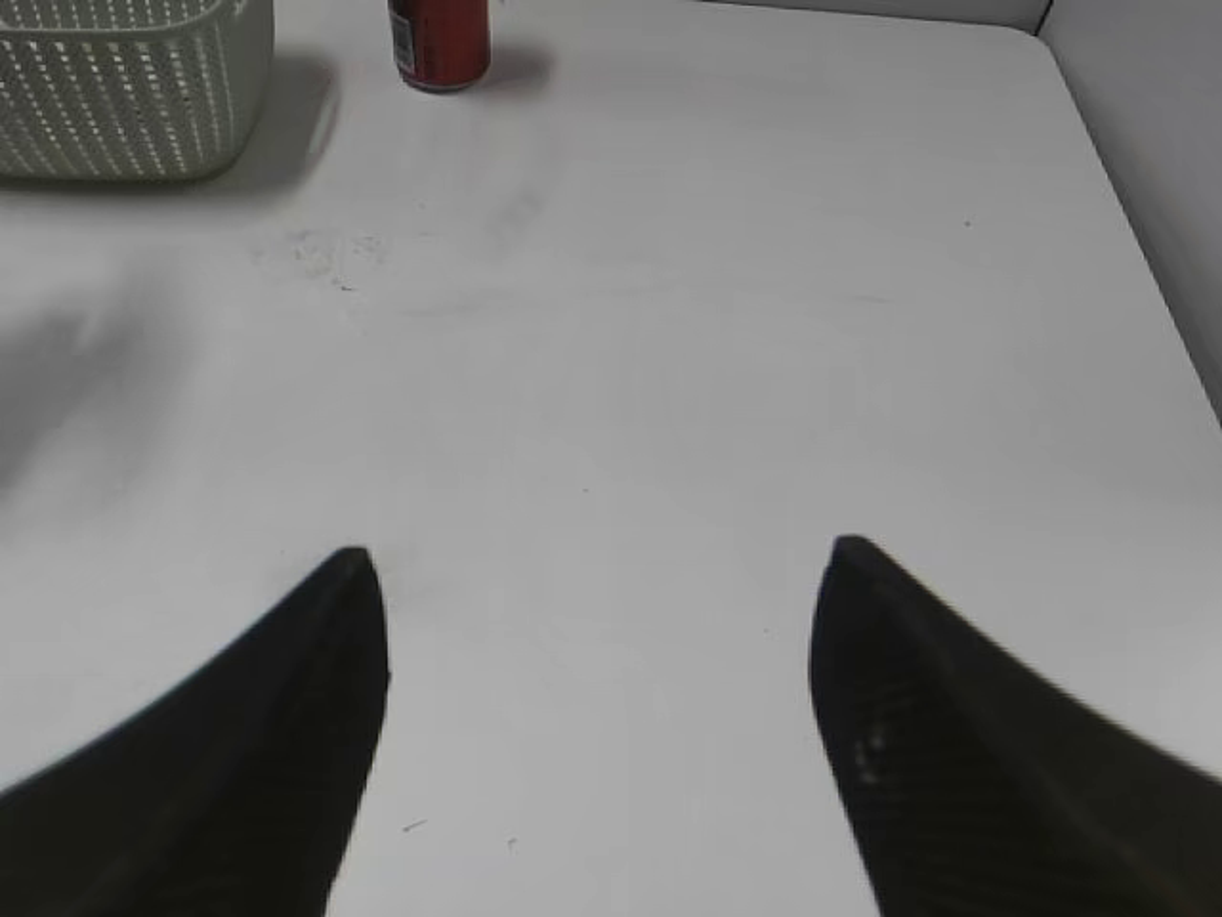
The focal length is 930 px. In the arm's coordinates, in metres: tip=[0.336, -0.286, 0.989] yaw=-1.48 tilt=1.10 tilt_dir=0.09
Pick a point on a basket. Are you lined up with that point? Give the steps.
Basket: pixel (121, 90)
Where the gripper would land if lowered straight down: (593, 903)
Gap right in the image ~ -0.171 m
Gap up in the image ~ 0.258 m
Image right, in the arm's axes = (cos(yaw), sin(yaw)) = (cos(-1.48), sin(-1.48)) = (0.091, -0.996)
Image up, in the arm's axes = (-sin(yaw), cos(yaw)) = (0.996, 0.091)
Move = gap right * image right + gap up * image up = -0.171 * (0.091, -0.996) + 0.258 * (0.996, 0.091) = (0.241, 0.194) m
New position = tip + move = (0.336, -0.286) + (0.241, 0.194) = (0.577, -0.092) m
Length of the move = sqrt(0.241**2 + 0.194**2) = 0.309 m
Lined up (within 0.02 m)? 0.309 >= 0.02, so no
